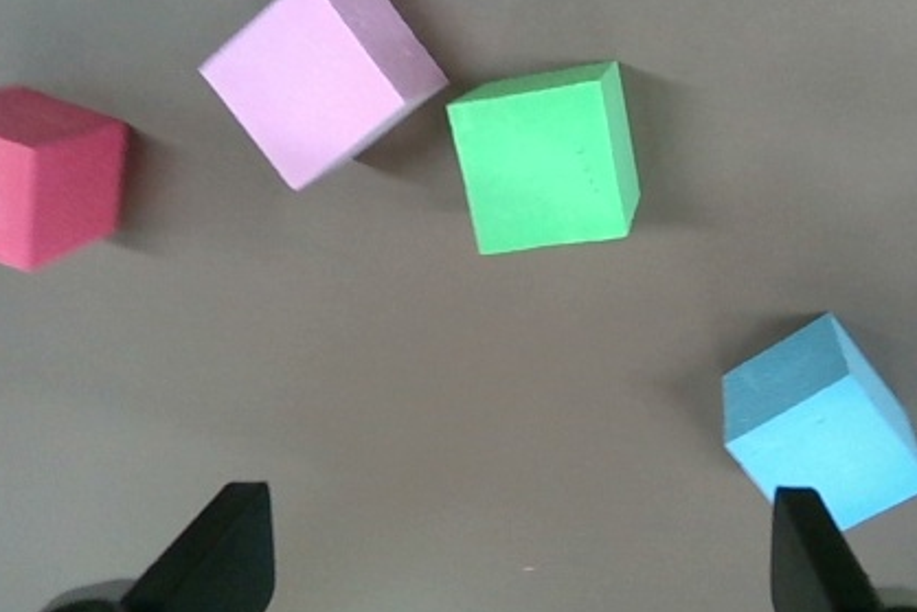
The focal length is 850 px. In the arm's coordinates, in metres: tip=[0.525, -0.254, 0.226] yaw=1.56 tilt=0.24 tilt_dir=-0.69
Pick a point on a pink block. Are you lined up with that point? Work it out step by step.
Pink block: pixel (14, 170)
Where the gripper would land: (629, 211)
Gap right in the image ≈ -0.261 m
Gap up in the image ≈ 0.029 m
Image right, in the arm's axes = (cos(yaw), sin(yaw)) = (cos(1.56), sin(1.56)) = (0.011, 1.000)
Image up, in the arm's axes = (-sin(yaw), cos(yaw)) = (-1.000, 0.011)
Move = gap right × image right + gap up × image up = -0.261 × (0.011, 1.000) + 0.029 × (-1.000, 0.011) = (-0.032, -0.261) m
New position = tip + move = (0.525, -0.254) + (-0.032, -0.261) = (0.493, -0.515) m
Distance to move = √((-0.032)² + (-0.261)²) = 0.263 m
Lined up (within 0.02 m)? 0.263 ≥ 0.02, so no
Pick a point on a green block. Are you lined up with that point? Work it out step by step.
Green block: pixel (540, 139)
Where the gripper would land: (629, 211)
Gap right in the image ≈ -0.028 m
Gap up in the image ≈ 0.045 m
Image right, in the arm's axes = (cos(yaw), sin(yaw)) = (cos(1.56), sin(1.56)) = (0.011, 1.000)
Image up, in the arm's axes = (-sin(yaw), cos(yaw)) = (-1.000, 0.011)
Move = gap right × image right + gap up × image up = -0.028 × (0.011, 1.000) + 0.045 × (-1.000, 0.011) = (-0.045, -0.028) m
New position = tip + move = (0.525, -0.254) + (-0.045, -0.028) = (0.480, -0.282) m
Distance to move = √((-0.045)² + (-0.028)²) = 0.053 m
Lined up (within 0.02 m)? 0.053 ≥ 0.02, so no
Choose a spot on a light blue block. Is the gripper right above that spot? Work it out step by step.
Light blue block: pixel (814, 422)
Where the gripper would land: (629, 211)
Gap right in the image ≈ 0.079 m
Gap up in the image ≈ -0.070 m
Image right, in the arm's axes = (cos(yaw), sin(yaw)) = (cos(1.56), sin(1.56)) = (0.011, 1.000)
Image up, in the arm's axes = (-sin(yaw), cos(yaw)) = (-1.000, 0.011)
Move = gap right × image right + gap up × image up = 0.079 × (0.011, 1.000) + (-0.070) × (-1.000, 0.011) = (0.071, 0.078) m
New position = tip + move = (0.525, -0.254) + (0.071, 0.078) = (0.596, -0.176) m
Distance to move = √(0.071² + 0.078²) = 0.105 m
Lined up (within 0.02 m)? 0.105 ≥ 0.02, so no
